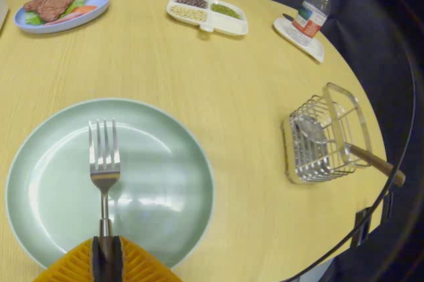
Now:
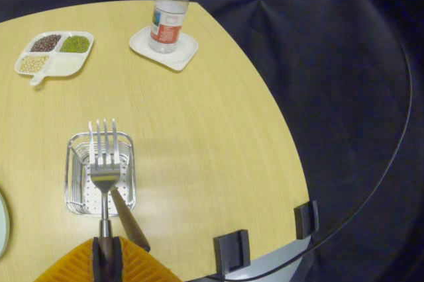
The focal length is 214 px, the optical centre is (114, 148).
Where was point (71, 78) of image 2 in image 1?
[238, 38]
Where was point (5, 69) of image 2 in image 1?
[146, 12]
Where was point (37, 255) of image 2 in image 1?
[231, 242]
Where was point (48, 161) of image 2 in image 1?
[243, 115]
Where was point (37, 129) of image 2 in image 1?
[220, 77]
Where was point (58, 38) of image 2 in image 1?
[203, 1]
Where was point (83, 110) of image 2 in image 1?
[262, 72]
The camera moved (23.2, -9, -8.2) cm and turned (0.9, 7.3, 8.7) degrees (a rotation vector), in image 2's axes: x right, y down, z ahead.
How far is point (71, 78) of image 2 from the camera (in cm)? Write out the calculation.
Same point in image 1: (238, 38)
Lens distortion: too large to triangulate
Depth ≈ 39.8 cm
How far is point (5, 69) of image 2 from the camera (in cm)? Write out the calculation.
Same point in image 1: (146, 12)
Lens distortion: too large to triangulate
Depth ≈ 42.5 cm
